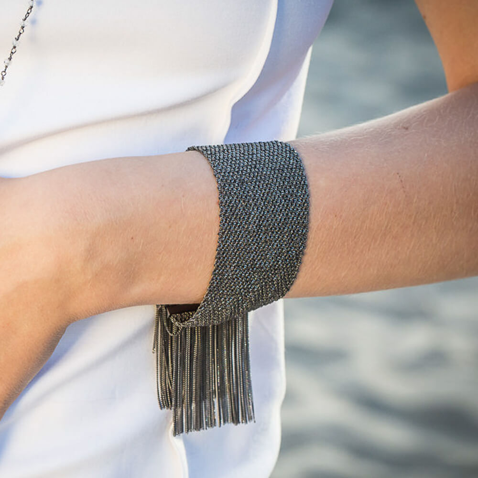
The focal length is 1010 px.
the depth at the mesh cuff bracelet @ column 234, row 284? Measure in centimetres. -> approx. 37.4 centimetres
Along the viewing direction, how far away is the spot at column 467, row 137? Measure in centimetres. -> approx. 38.2 centimetres
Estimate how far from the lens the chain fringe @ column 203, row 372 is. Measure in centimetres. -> approx. 42.3 centimetres
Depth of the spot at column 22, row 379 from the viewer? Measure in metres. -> approx. 0.373 metres
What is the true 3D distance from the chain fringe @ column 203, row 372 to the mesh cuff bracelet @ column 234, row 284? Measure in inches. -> approx. 2.5 inches
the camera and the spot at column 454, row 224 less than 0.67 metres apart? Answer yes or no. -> yes
